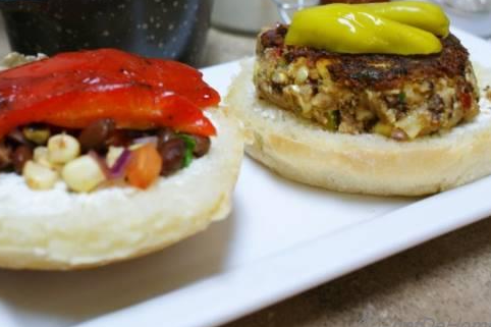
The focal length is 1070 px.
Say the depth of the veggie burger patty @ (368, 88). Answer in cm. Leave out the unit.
39.9
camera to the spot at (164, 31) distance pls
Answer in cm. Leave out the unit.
48.5
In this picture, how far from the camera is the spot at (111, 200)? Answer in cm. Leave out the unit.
34.8
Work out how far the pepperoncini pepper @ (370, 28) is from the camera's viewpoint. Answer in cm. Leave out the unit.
40.7
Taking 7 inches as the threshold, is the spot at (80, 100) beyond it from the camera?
yes
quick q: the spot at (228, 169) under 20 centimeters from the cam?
no
